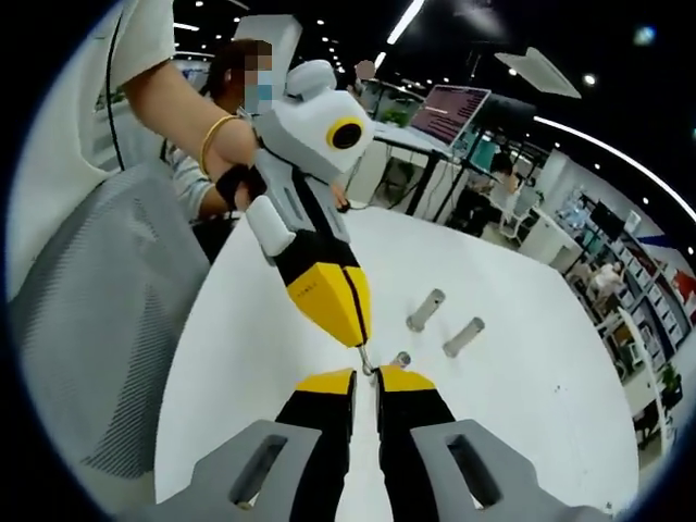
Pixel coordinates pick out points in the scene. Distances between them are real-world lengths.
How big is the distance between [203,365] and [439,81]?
6.041m

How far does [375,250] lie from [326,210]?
0.253m

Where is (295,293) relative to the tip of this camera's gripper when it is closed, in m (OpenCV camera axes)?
(-0.038, -0.048, -0.007)

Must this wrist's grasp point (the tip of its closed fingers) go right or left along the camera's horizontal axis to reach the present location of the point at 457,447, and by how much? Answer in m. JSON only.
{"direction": "right", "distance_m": 0.024}

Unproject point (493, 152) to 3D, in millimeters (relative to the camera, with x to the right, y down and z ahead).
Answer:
(1035, -875, 1406)

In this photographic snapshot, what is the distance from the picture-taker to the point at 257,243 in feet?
1.053

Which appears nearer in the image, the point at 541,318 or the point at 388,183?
the point at 541,318

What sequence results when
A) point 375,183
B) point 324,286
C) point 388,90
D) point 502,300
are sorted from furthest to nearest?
point 388,90 → point 375,183 → point 502,300 → point 324,286

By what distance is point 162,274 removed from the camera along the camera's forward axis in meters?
0.186

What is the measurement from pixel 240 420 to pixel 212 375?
50mm

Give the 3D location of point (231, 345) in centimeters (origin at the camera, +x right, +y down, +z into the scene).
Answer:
(-12.9, 8.0, 19.8)

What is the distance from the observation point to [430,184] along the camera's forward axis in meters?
1.913

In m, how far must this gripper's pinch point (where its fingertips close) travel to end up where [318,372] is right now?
0.105

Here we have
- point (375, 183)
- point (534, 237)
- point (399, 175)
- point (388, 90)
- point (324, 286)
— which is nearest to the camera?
point (324, 286)

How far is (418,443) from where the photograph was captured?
4.6cm

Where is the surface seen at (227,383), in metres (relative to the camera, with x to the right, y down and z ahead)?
(-0.121, 0.108, 0.168)

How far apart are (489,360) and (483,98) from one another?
0.625 meters

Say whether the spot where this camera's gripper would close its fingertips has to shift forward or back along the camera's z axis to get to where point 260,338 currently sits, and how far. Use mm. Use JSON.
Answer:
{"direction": "forward", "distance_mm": 91}

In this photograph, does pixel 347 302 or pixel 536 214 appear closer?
pixel 347 302

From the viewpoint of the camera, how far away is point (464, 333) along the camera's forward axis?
0.829ft

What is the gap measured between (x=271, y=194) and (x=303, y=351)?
0.547ft

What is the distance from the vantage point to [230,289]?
9.68 inches

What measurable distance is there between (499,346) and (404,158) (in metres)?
1.798

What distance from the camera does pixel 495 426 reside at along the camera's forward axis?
0.199m

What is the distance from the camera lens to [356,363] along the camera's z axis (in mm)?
232

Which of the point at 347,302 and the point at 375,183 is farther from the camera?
the point at 375,183

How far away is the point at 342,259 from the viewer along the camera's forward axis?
0.137 metres
